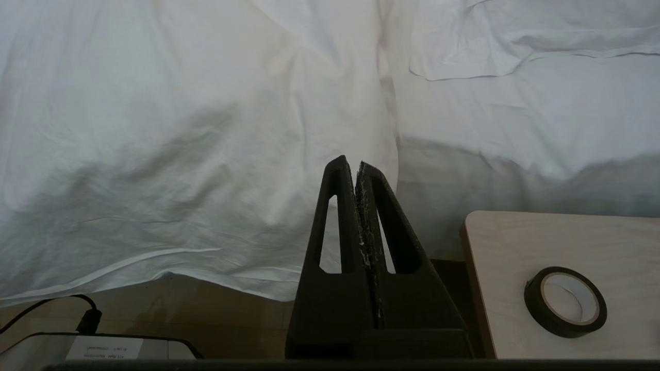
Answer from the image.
Query: From this vantage point, how far off is the spot at pixel (374, 116) (cm)? Reply in plain English.
Result: Roughly 26.8 centimeters from the viewpoint.
Query: Depth to the spot at pixel (325, 38), please. Give it in cm. Reply in plain English.
Result: Looks like 28.8 centimeters.
Query: dist the spot at pixel (227, 128) to the spot at pixel (235, 95) (cm)? Reply in plain English.
Result: That's roughly 2.7 centimeters.
Query: Can you tell how far the spot at pixel (235, 95) is from the camera (cm)? Reply in plain English.
Result: I'd say 26.7 centimeters.
